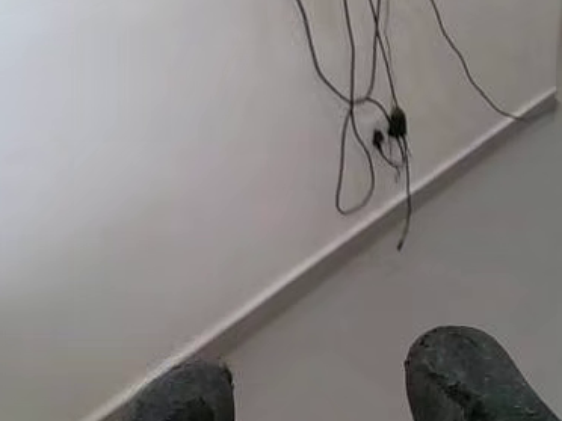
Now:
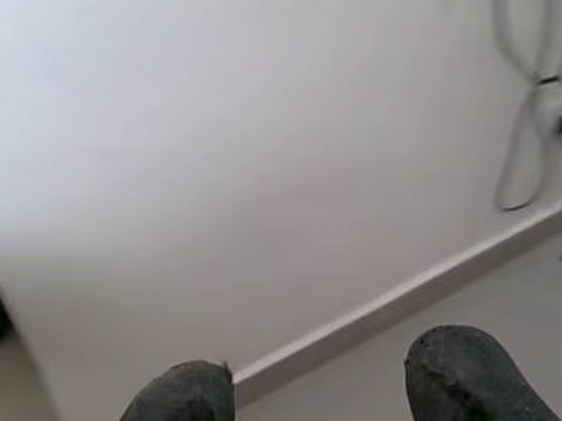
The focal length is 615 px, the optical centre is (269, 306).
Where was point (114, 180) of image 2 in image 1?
out of view
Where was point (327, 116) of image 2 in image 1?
[181, 143]
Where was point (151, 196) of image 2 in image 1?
[29, 228]
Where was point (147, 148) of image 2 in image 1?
[20, 183]
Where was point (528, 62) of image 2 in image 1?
[340, 87]
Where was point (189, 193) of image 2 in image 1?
[65, 222]
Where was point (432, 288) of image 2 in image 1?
[294, 288]
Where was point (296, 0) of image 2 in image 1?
[141, 44]
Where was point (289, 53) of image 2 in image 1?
[140, 90]
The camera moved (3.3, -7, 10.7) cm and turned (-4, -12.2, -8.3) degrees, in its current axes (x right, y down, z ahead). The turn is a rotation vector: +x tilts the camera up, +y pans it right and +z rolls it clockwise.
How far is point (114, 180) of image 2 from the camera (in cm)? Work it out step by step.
Match in image 1: out of view, so can't triangulate
Depth by eye ~ 87.8 cm
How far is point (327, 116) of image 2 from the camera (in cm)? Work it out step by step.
Match in image 1: (181, 143)
Lens distortion: small
Without the rotation = (181, 143) rotated by (4, 12.2, 8.3) degrees = (340, 95)
Shift in y = 95 - 116 = -21 px
Pixels from centre = 95 - 306 = -211 px
Depth = (focal length * move down - pixels from centre * move ahead) / shift = (615 * (-7) - (-211) * 10.7) / (-21) = (-4305 - (-2257.7)) / (-21) = -2047.3 / (-21) = 97.5 cm
